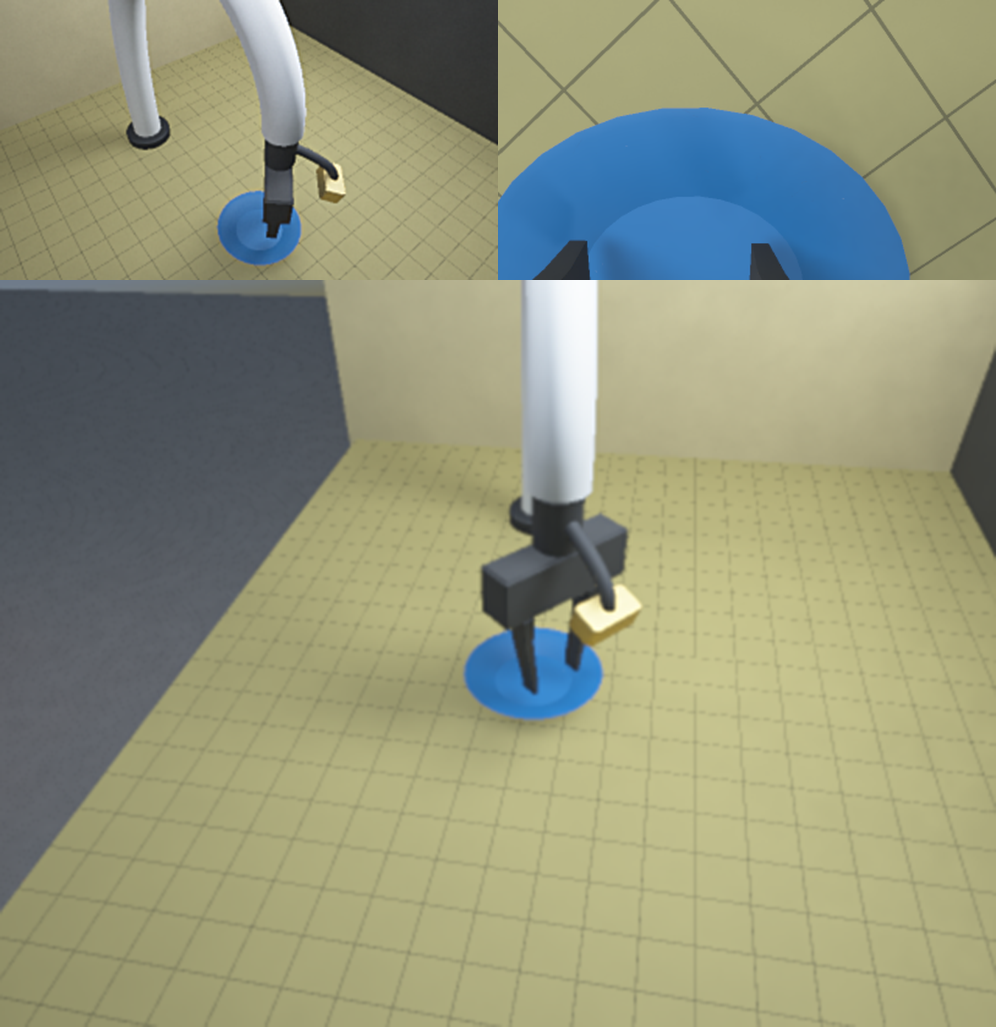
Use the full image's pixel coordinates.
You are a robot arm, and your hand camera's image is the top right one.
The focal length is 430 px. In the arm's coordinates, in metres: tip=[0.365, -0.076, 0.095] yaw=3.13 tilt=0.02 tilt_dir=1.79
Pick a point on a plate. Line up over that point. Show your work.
Plate: pixel (687, 278)
Spot straight below the gripper: (672, 246)
Gap right in the image ≈ 0.004 m
Gap up in the image ≈ -0.012 m
Image right, in the arm's axes = (cos(yaw), sin(yaw)) = (cos(3.13), sin(3.13)) = (-1.000, 0.012)
Image up, in the arm's axes = (-sin(yaw), cos(yaw)) = (-0.012, -1.000)
Move = gap right · image right + gap up · image up = 0.004 · (-1.000, 0.012) + (-0.012) · (-0.012, -1.000) = (-0.004, 0.012) m
Target = tip + move = (0.365, -0.076) + (-0.004, 0.012) = (0.361, -0.064) m
Distance to move = √((-0.004)² + 0.012²) = 0.013 m
Lined up already (within 0.02 m)? 0.013 < 0.02, so yes
